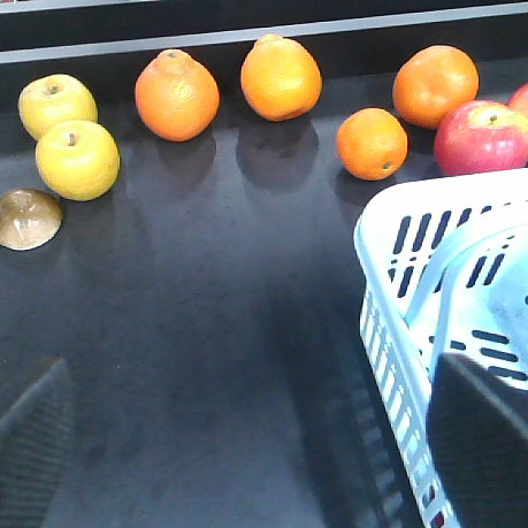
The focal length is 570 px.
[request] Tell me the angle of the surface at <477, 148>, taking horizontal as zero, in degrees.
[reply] ~46 degrees.
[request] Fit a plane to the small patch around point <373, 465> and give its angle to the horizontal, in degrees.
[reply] ~0 degrees.
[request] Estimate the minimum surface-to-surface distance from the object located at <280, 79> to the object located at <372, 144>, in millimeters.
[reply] ~58 millimetres.
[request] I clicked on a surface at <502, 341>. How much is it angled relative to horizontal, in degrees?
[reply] ~0 degrees.
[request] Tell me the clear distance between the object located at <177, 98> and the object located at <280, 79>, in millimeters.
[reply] ~26 millimetres.
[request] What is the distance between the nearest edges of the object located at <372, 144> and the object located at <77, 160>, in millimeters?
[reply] ~230 millimetres.
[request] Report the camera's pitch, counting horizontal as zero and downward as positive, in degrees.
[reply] ~53 degrees.
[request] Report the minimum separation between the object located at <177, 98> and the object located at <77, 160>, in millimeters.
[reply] ~60 millimetres.
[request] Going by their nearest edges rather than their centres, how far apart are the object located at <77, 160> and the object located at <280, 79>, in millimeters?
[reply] ~161 millimetres.
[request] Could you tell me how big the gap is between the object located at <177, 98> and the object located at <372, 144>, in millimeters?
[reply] ~140 millimetres.
